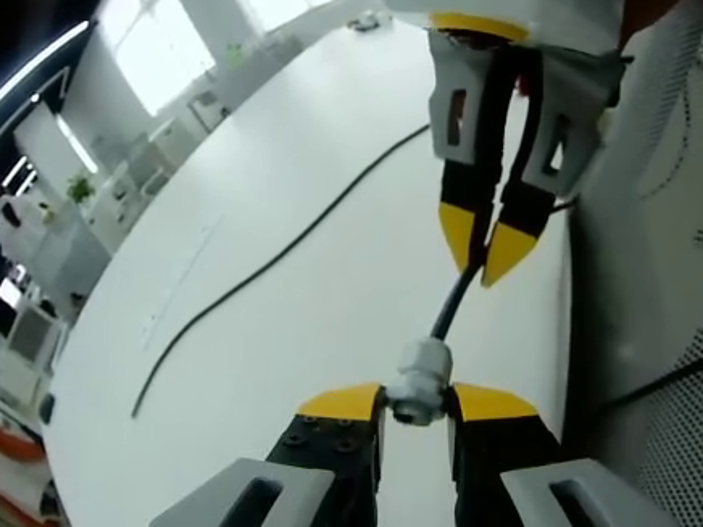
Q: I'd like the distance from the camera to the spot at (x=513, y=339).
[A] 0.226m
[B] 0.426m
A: A
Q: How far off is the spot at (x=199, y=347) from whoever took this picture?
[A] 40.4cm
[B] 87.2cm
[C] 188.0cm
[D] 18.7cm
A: A
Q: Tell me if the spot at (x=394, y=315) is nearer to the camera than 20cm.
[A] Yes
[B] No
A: B
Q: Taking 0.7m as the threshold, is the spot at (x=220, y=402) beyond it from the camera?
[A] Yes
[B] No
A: B
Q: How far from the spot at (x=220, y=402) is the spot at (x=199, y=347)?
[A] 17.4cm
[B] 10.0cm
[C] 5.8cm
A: B
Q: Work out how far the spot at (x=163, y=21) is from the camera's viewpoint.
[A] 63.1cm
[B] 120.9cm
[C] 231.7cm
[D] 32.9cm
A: C
